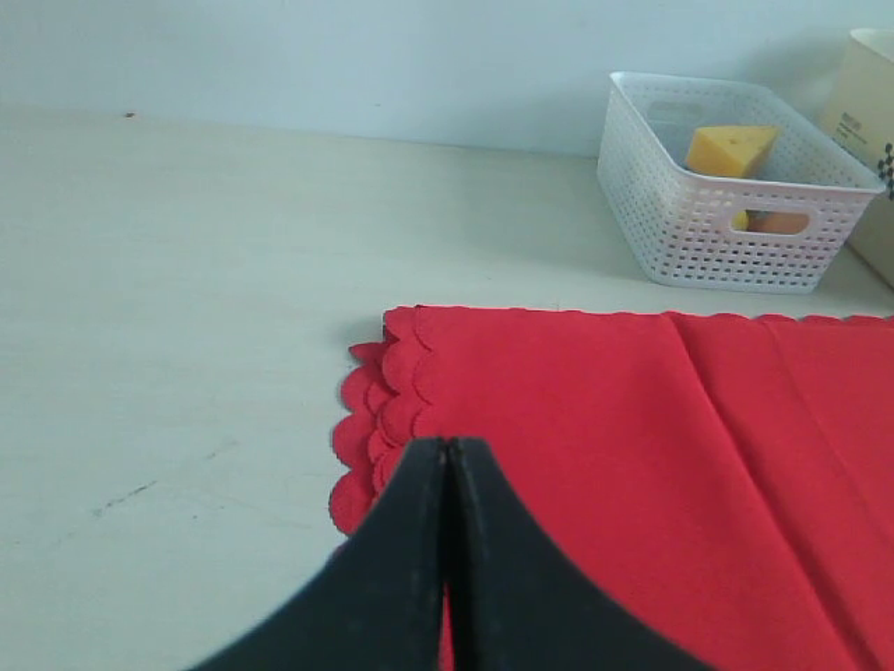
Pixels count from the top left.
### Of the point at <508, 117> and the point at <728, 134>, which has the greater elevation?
the point at <728, 134>

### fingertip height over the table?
6.7 in

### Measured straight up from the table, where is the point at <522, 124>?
1.1 in

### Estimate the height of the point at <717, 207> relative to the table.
2.7 in

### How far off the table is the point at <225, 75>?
1.8 in

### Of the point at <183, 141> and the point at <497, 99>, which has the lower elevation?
the point at <183, 141>

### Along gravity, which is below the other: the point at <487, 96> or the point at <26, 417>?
the point at <26, 417>

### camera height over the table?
10.5 in

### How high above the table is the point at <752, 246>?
1.5 in

